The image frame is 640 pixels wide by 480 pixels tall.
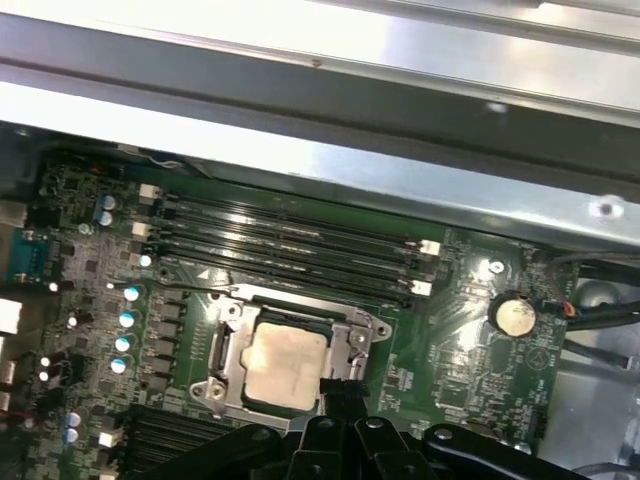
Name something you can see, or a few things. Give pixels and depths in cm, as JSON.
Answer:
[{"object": "cpu", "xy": [285, 365], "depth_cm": 21.5}, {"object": "coin battery", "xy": [514, 316], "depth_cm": 20.9}]

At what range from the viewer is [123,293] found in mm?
229

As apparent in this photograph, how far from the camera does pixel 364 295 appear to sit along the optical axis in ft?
0.72

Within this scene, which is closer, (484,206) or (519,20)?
(484,206)

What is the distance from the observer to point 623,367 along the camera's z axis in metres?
0.23

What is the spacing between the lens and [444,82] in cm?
24.4

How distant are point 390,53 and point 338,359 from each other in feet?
0.61

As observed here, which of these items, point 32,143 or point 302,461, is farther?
point 32,143

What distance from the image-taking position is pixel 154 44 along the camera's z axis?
0.07 m

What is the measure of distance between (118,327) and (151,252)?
53 millimetres

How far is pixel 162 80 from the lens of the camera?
0.07m

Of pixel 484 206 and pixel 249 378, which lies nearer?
pixel 484 206

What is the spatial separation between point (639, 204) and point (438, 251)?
0.439 feet

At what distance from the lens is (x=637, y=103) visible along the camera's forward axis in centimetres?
23.1

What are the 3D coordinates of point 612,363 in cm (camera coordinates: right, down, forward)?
(16.9, 6.9, 22.6)

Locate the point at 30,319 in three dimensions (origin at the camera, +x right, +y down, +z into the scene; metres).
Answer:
(-0.156, 0.040, 0.211)

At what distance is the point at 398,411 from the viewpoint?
22.0 cm

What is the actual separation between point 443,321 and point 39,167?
0.795 ft
